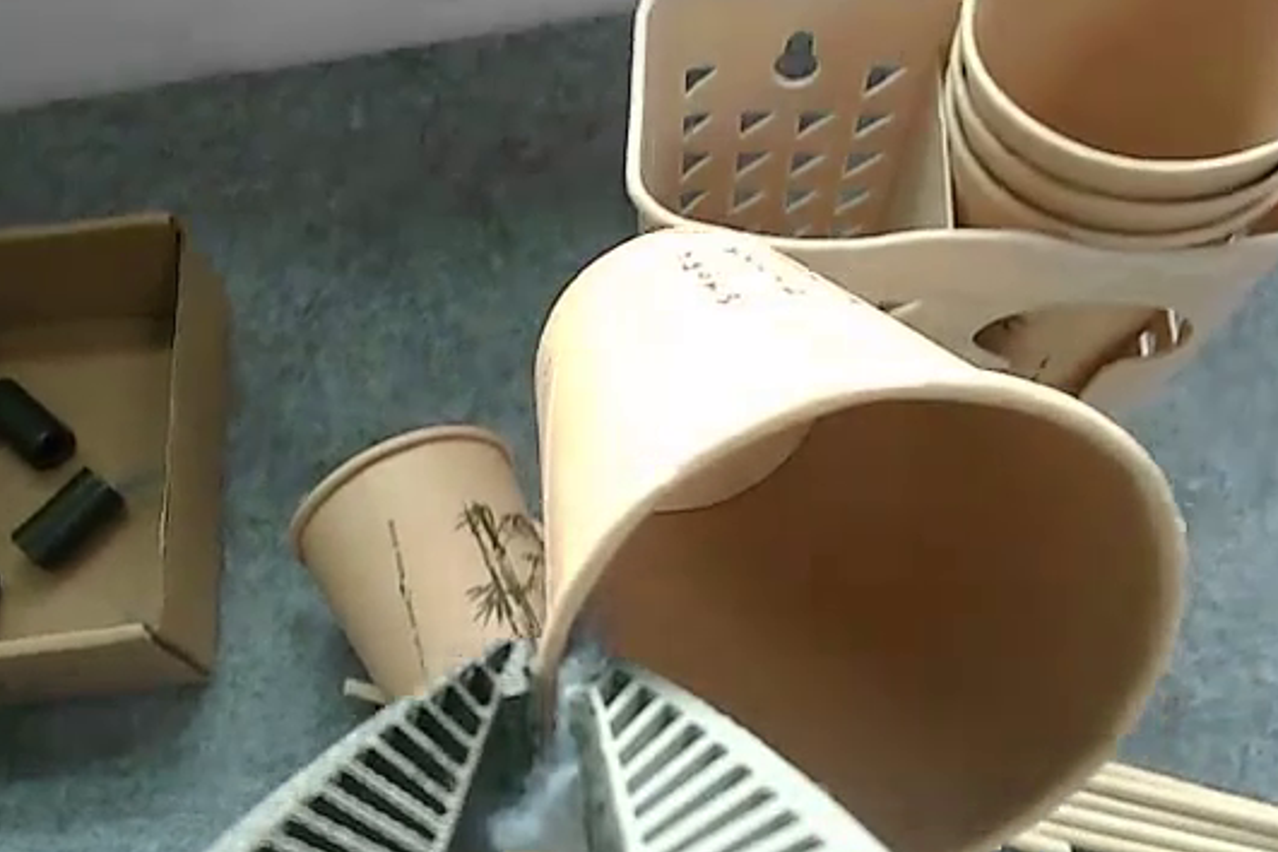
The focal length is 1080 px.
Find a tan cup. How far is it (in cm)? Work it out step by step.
Position in the image: (419, 537)
Opposite edges: (329, 600), (525, 507)
Span in pixels = √((525 - 329)² + (600 - 507)²) = 217 px
True span ≈ 6.3 cm
Depth = focal length · true span / span in pixels = 1080 · 6.3 / 217 = 31.4 cm
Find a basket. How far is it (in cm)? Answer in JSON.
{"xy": [821, 160], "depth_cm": 30.8}
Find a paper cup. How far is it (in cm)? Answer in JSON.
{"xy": [1151, 63], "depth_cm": 25.9}
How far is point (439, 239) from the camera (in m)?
0.428
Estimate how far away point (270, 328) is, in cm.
41.8
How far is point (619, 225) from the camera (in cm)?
42.5
